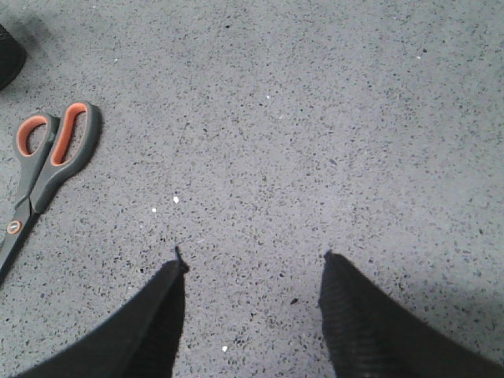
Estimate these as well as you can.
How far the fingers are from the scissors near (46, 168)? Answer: 26.1 centimetres
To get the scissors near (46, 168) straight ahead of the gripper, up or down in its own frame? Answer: down
